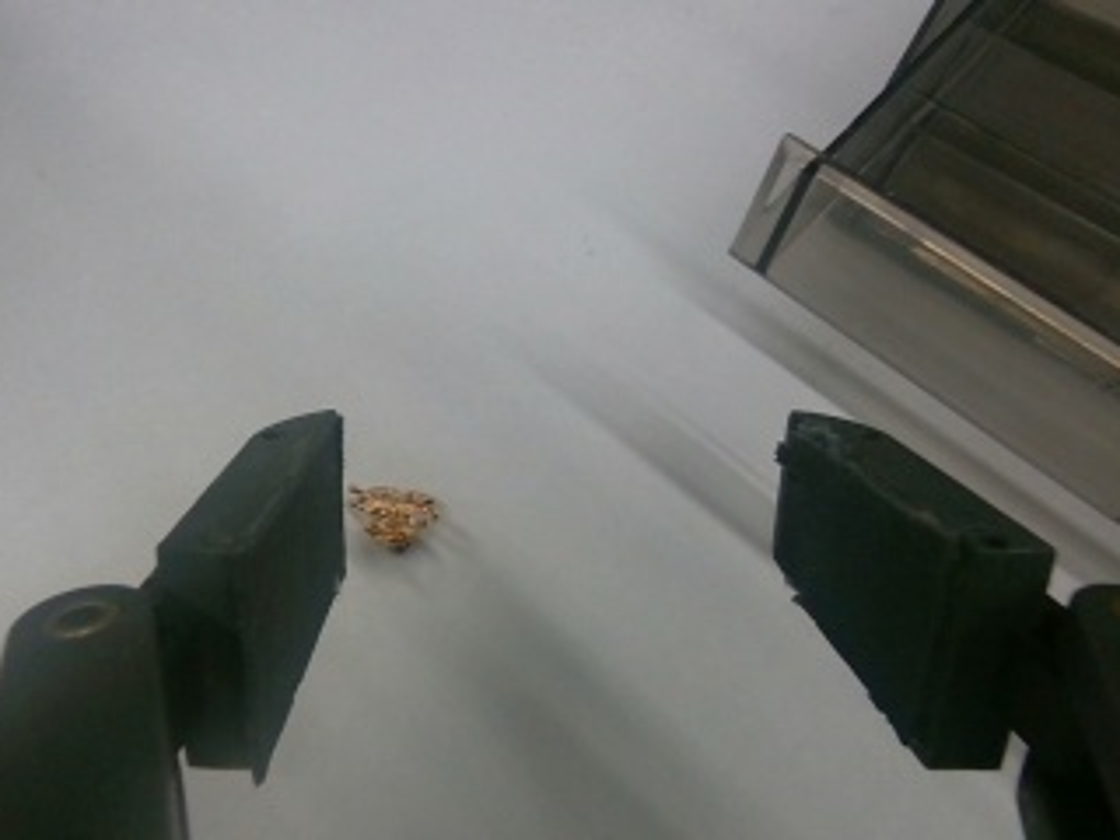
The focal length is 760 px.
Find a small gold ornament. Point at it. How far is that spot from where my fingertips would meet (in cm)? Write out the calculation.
Where the fingertips would meet: at (552, 463), depth ~ 11.2 cm
Small gold ornament: at (393, 512), depth ~ 15.0 cm
Forward = object depth - fingertip depth = 15.0 - 11.2 = 3.8 cm
Right of the fingertips ~ -2.8 cm
Down from the fingertips ~ 1.2 cm
Distance = sqrt(forward**2 + right**2 + down**2) = sqrt(3.8**2 + (-2.8)**2 + 1.2**2) = 4.9 cm
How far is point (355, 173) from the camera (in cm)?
19.9
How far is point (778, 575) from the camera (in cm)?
15.3
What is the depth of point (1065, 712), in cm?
6.1
